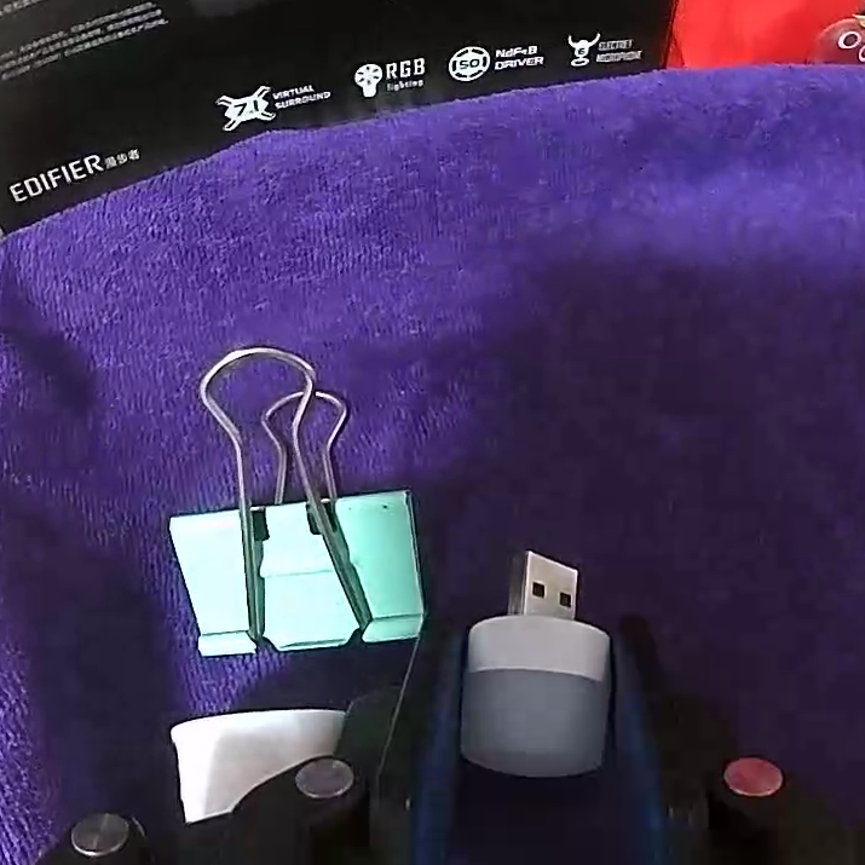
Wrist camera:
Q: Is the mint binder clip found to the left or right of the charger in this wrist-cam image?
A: Left.
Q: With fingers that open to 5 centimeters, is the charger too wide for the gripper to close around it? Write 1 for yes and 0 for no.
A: 0
